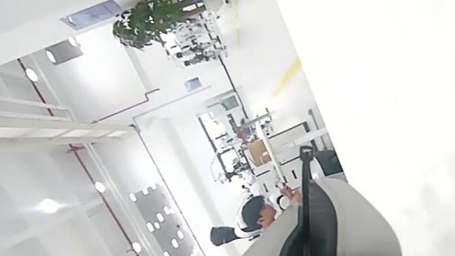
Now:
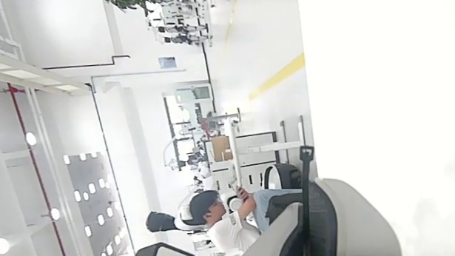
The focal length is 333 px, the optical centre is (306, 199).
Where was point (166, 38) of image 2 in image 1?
[185, 61]
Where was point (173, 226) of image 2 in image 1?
[234, 235]
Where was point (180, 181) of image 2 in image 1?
[232, 192]
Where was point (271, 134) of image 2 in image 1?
[302, 125]
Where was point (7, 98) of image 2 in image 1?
[71, 156]
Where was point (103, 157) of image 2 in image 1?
[162, 187]
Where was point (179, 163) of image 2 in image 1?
[227, 175]
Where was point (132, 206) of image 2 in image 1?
[198, 225]
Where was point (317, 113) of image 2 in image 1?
[327, 106]
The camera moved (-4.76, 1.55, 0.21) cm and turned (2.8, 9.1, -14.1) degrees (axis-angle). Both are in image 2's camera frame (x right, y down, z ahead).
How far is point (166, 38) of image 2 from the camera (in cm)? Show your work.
Match in image 1: (185, 61)
Lens distortion: small
With the camera's turn undone = (185, 61) rotated by (-2.8, -9.1, 14.1) degrees = (163, 39)
Shift in x = 163 - 166 = -3 px, too small to triangulate
Depth by eye ~ 599.6 cm
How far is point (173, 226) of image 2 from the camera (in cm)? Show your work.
Match in image 1: (234, 235)
Lens distortion: small
With the camera's turn undone = (234, 235) rotated by (-2.8, -9.1, 14.1) degrees = (167, 227)
Shift in x = 167 - 173 = -6 px, too small to triangulate
Depth by eye ~ 316.7 cm
